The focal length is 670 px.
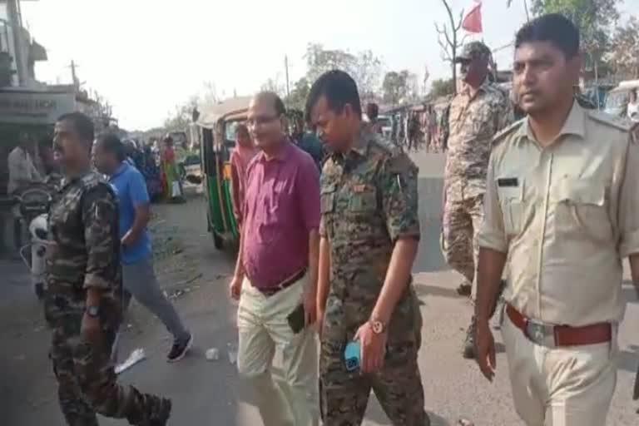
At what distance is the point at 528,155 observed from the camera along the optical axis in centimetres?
221

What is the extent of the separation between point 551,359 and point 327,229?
39.1 inches

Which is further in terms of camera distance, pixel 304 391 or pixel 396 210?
pixel 304 391

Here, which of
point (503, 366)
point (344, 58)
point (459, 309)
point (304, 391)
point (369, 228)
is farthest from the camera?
point (344, 58)

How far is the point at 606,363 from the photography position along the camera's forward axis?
2094 millimetres

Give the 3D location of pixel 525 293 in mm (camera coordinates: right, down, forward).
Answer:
(672, 262, 2201)

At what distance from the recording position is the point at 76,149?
3.33 m

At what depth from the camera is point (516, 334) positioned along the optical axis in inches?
89.6

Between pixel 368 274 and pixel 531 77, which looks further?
pixel 368 274

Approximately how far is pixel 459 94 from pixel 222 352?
2650mm

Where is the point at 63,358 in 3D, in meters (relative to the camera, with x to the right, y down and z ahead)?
(-1.28, 0.73, 3.38)

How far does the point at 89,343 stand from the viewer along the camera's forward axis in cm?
326

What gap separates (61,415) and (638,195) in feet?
12.2

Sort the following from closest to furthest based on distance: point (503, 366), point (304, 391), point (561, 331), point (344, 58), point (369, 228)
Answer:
point (561, 331), point (369, 228), point (304, 391), point (503, 366), point (344, 58)

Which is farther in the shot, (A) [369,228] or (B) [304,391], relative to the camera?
(B) [304,391]

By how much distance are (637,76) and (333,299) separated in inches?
1261

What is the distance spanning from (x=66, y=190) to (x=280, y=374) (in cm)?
140

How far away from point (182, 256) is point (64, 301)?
6505 mm

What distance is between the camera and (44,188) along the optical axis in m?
9.20

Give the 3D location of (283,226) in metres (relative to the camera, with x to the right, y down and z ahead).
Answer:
(-0.17, 0.07, 3.20)

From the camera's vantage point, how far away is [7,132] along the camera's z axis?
14.7m

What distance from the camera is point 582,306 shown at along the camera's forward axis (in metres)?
2.10

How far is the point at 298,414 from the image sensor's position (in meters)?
3.23
